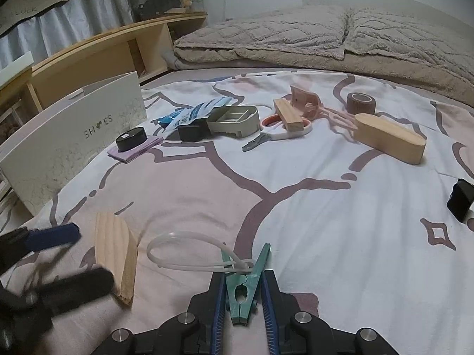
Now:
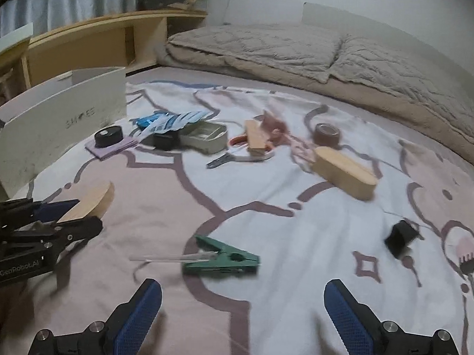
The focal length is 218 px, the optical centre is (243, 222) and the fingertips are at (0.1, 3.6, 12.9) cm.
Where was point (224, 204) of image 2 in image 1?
[271, 185]
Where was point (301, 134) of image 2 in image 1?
[334, 106]
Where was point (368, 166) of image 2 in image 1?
[410, 129]
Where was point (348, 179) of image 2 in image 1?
[396, 144]
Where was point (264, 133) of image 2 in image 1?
[296, 110]
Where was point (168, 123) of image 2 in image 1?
[193, 113]
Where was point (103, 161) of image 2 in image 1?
[128, 163]
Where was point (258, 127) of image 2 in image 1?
[289, 105]
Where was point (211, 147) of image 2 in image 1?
[244, 129]
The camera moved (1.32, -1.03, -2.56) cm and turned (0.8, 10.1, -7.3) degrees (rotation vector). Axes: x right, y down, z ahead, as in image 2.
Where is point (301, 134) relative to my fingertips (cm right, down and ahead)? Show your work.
Match in image 1: (334, 106)
Lens distortion: too large to triangulate
Depth ≈ 30.2 cm
Right of the camera ≈ 8.7 cm
Down from the camera ≈ -13.3 cm
Offset = (right, down, depth) - fingertips = (8.7, -13.3, 30.2) - (0.1, 3.6, 12.9) = (8.6, -16.9, 17.3) cm
Between the fingers? no
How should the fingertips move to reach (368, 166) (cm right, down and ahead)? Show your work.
Match in image 1: (410, 129)
Lens distortion: too large to triangulate
Depth ≈ 25.4 cm
Right of the camera ≈ 16.9 cm
Down from the camera ≈ -7.6 cm
Offset = (right, down, depth) - fingertips = (16.9, -7.6, 25.4) - (0.1, 3.6, 12.9) = (16.8, -11.2, 12.5) cm
Between the fingers? no
